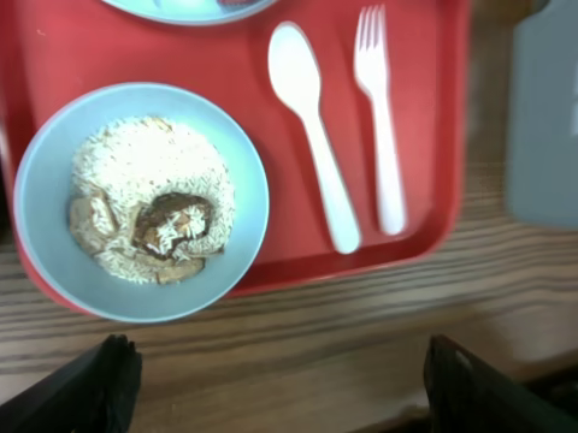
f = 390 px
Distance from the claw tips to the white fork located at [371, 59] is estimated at 23 centimetres.
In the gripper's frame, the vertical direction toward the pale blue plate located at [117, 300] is down.
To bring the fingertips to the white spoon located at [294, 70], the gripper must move 1 centimetre to the right, 5 centimetres up and 19 centimetres forward.
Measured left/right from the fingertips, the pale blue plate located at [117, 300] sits 9 centimetres to the left.
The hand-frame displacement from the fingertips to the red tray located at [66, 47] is 12 centimetres to the left, 6 centimetres up and 16 centimetres forward.
